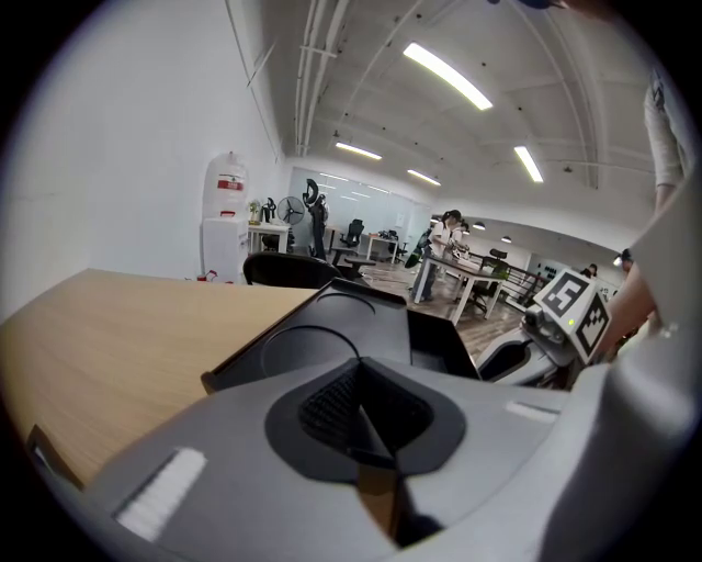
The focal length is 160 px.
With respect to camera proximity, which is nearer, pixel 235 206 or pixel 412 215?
pixel 235 206

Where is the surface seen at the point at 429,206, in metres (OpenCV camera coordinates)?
(2.552, -2.504, 5.101)

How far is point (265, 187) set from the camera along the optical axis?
249.5 centimetres

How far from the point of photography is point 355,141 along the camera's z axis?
362.5 centimetres

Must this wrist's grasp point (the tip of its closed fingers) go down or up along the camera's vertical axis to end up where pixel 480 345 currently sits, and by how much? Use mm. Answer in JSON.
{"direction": "down", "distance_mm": 725}

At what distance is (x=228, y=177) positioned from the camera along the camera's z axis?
34.12 inches

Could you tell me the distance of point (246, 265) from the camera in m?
0.599

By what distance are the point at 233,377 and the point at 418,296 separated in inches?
100.37

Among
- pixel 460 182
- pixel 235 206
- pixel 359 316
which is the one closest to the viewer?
pixel 359 316

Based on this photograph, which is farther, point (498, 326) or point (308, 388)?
point (498, 326)

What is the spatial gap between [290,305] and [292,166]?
197.49 inches

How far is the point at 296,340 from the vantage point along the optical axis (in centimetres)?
14.1

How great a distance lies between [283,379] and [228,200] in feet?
4.492

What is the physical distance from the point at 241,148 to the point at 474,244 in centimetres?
523.2

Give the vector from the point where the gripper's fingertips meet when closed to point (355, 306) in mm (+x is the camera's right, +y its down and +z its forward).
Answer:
(-6, -15, 122)

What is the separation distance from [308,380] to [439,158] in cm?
552.1

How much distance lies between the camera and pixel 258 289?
34.9 centimetres

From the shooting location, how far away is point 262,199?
2.438m

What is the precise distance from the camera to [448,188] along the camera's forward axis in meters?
4.555

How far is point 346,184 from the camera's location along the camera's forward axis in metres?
4.371

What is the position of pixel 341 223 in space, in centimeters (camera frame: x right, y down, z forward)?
(-38.0, -166.0, 467.2)

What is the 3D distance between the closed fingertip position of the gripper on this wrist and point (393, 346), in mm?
65

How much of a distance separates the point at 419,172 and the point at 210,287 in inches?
206.55

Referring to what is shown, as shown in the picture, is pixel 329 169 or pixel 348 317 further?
pixel 329 169

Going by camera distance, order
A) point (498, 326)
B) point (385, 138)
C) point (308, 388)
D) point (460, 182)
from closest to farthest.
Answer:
point (308, 388)
point (498, 326)
point (385, 138)
point (460, 182)

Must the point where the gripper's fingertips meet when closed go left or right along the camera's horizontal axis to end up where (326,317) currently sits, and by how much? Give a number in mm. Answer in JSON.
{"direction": "left", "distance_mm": 41}

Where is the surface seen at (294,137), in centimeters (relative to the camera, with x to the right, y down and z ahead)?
(-153.2, -362.9, 329.9)
